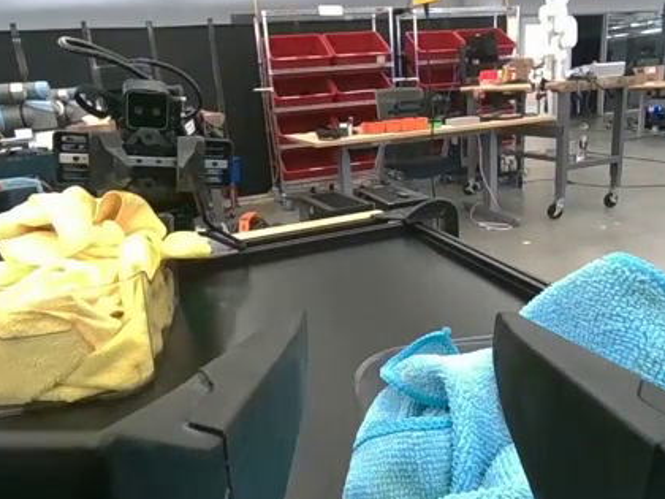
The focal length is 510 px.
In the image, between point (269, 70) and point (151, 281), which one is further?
point (269, 70)

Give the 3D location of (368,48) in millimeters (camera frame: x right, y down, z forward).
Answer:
(345, -1928, 4863)

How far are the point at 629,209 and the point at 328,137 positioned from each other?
2324mm

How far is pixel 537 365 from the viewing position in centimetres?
8.3

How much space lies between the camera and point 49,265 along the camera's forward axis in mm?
453

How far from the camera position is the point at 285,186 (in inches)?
188.68

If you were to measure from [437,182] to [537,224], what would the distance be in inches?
40.96

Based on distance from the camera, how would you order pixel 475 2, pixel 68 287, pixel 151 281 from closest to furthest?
pixel 68 287 → pixel 151 281 → pixel 475 2

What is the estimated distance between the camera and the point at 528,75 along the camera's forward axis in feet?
12.759

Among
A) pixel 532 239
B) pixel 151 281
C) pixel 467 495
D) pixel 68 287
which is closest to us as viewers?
pixel 467 495

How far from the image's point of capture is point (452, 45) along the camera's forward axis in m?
4.814

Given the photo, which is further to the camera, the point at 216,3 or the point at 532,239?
the point at 216,3

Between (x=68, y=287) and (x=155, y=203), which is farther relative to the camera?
(x=155, y=203)

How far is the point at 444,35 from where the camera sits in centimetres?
480.2

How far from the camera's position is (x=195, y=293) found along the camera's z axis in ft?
2.208

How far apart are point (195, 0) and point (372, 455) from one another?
5.467m

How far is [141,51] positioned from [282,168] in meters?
1.658

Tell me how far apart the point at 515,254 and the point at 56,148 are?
2939mm

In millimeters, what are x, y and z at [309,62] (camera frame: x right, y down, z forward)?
(-209, -1741, 4752)

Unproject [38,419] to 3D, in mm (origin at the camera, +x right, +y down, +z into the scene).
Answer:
(-241, 139, 431)

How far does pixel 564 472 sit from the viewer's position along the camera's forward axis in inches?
3.02

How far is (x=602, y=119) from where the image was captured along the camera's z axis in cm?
455.6

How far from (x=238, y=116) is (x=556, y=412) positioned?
5025mm
